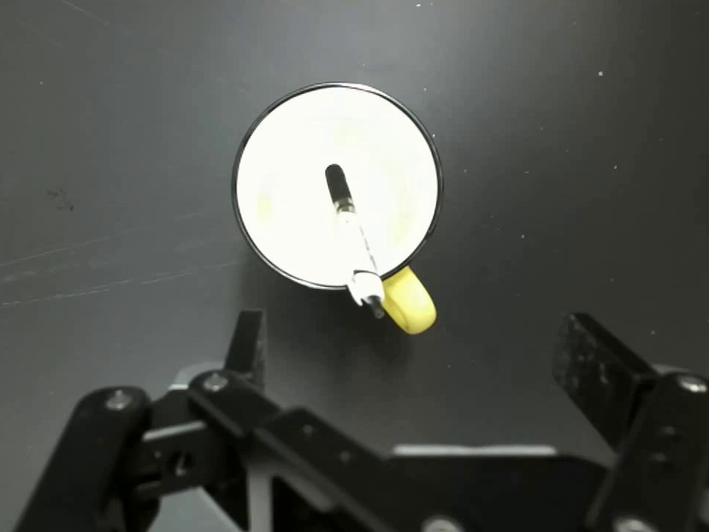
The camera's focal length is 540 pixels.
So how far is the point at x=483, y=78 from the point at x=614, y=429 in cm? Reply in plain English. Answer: Around 26.0cm, point to point.
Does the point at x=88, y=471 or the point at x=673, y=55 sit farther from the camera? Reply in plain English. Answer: It would be the point at x=673, y=55.
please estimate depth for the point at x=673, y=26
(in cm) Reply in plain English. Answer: 35.5cm.
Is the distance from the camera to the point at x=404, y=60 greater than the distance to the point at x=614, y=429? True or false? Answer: true
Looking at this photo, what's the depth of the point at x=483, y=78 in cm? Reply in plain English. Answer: About 34.4cm from the camera.
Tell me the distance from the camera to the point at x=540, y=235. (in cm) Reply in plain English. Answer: The point at x=540, y=235 sits about 33.7cm away.
